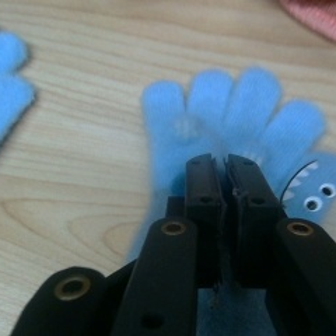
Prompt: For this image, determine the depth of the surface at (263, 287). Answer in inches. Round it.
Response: Maybe 3 inches.

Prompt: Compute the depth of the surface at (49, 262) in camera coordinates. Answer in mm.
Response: Roughly 118 millimetres from the viewpoint.

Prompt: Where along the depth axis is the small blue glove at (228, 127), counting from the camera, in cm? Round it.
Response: I'd estimate 11 centimetres.

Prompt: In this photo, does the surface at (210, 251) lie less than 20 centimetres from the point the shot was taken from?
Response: yes

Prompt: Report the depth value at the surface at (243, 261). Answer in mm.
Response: Approximately 75 millimetres.

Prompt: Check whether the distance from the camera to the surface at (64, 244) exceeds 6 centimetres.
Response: yes

